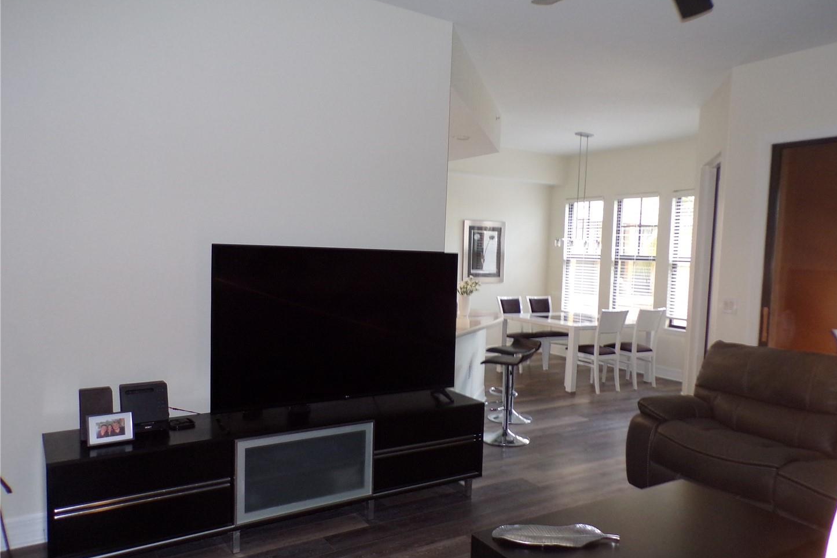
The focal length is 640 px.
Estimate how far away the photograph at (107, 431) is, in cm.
300.5
